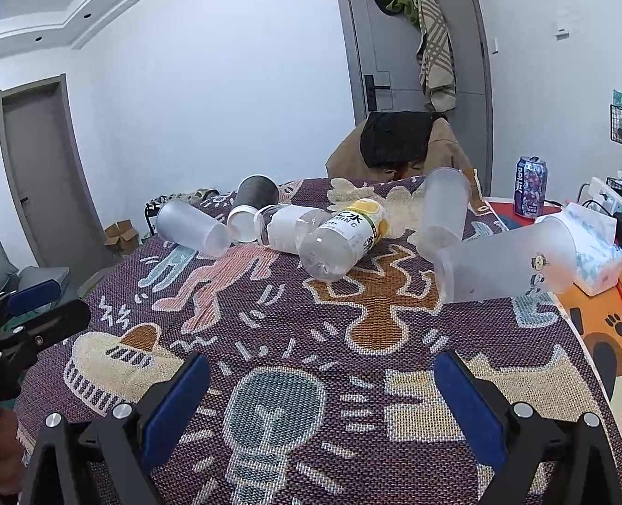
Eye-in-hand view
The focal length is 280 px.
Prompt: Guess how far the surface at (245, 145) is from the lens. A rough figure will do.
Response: 183 cm

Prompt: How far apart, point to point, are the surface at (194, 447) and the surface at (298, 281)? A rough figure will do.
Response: 23 cm

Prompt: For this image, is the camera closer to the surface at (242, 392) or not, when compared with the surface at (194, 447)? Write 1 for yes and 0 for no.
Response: 0

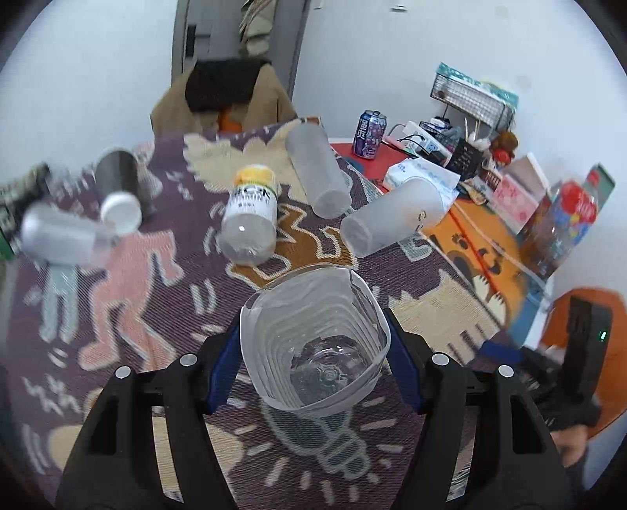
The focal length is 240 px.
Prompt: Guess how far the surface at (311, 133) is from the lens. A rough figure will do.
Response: 39 cm

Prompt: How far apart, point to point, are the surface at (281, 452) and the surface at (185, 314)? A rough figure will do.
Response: 16 cm

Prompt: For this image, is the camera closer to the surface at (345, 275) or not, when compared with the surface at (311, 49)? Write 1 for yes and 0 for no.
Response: 1

